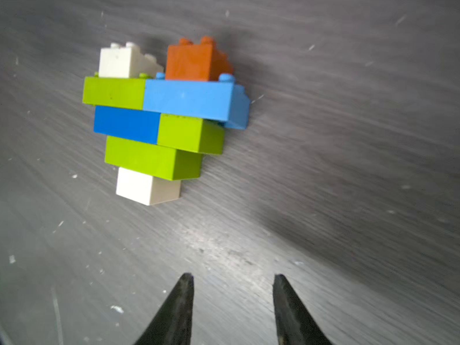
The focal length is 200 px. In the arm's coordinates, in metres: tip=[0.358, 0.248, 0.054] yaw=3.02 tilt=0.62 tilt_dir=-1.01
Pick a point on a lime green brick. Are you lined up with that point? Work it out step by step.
Lime green brick: pixel (171, 164)
Going straight down, the gripper lands at: (274, 254)
Gap right in the image ≈ -0.058 m
Gap up in the image ≈ 0.055 m
Image right, in the arm's axes = (cos(yaw), sin(yaw)) = (cos(3.02), sin(3.02)) = (-0.993, 0.121)
Image up, in the arm's axes = (-sin(yaw), cos(yaw)) = (-0.121, -0.993)
Move = gap right * image right + gap up * image up = -0.058 * (-0.993, 0.121) + 0.055 * (-0.121, -0.993) = (0.051, -0.062) m
Goal = tip + move = (0.358, 0.248) + (0.051, -0.062) = (0.409, 0.186) m
Length of the move = sqrt(0.051^2 + (-0.062)^2) = 0.080 m
Lined up (within 0.02 m)? 0.080 >= 0.02, so no
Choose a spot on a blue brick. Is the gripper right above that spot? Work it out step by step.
Blue brick: pixel (130, 124)
Going straight down, the gripper lands at: (274, 254)
Gap right in the image ≈ -0.089 m
Gap up in the image ≈ 0.081 m
Image right, in the arm's axes = (cos(yaw), sin(yaw)) = (cos(3.02), sin(3.02)) = (-0.993, 0.121)
Image up, in the arm's axes = (-sin(yaw), cos(yaw)) = (-0.121, -0.993)
Move = gap right * image right + gap up * image up = -0.089 * (-0.993, 0.121) + 0.081 * (-0.121, -0.993) = (0.079, -0.091) m
Goal = tip + move = (0.358, 0.248) + (0.079, -0.091) = (0.437, 0.157) m
Length of the move = sqrt(0.079^2 + (-0.091)^2) = 0.121 m
Lined up (within 0.02 m)? 0.121 >= 0.02, so no
